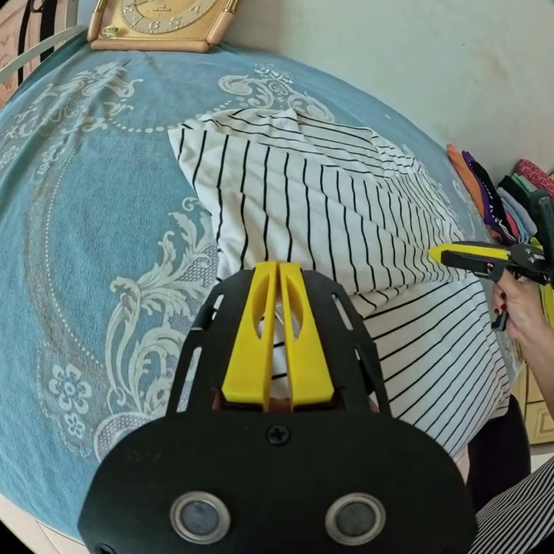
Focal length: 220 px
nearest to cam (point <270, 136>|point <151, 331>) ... Point <151, 331>
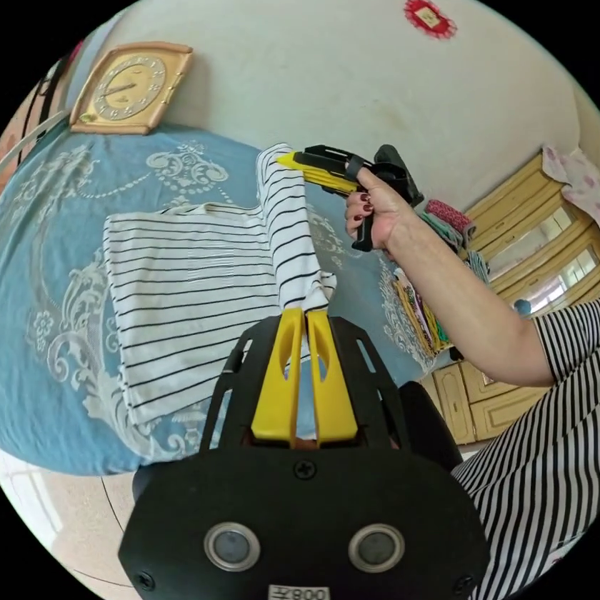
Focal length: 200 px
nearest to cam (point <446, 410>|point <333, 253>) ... Point <333, 253>
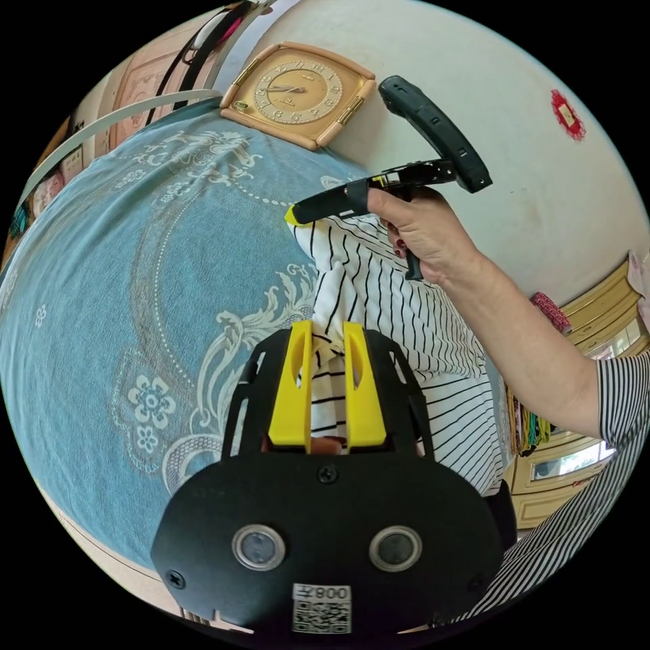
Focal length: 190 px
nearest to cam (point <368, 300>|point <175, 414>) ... Point <175, 414>
